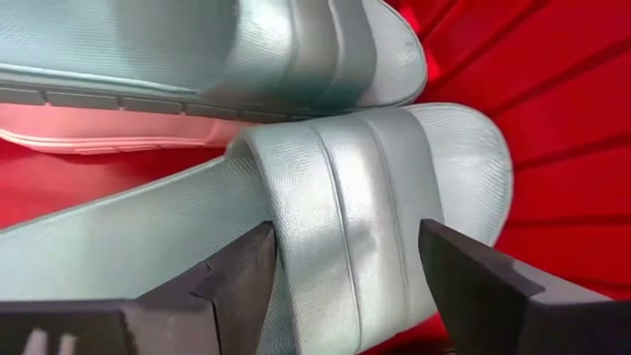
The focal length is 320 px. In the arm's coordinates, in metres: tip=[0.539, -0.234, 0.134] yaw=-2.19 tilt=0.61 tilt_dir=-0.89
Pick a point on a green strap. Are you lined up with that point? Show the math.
Green strap: pixel (365, 197)
Where the gripper would land if it went straight down: (347, 233)
Gap right in the image ~ 0.007 m
Gap up in the image ~ 0.013 m
Image right, in the arm's axes = (cos(yaw), sin(yaw)) = (cos(-2.19), sin(-2.19)) = (-0.580, -0.814)
Image up, in the arm's axes = (-sin(yaw), cos(yaw)) = (0.814, -0.580)
Move = gap right * image right + gap up * image up = 0.007 * (-0.580, -0.814) + 0.013 * (0.814, -0.580) = (0.007, -0.013) m
Target = tip + move = (0.539, -0.234) + (0.007, -0.013) = (0.546, -0.247) m
Length of the move = sqrt(0.007**2 + (-0.013)**2) = 0.015 m
Lined up (within 0.02 m)? 0.015 < 0.02, so yes
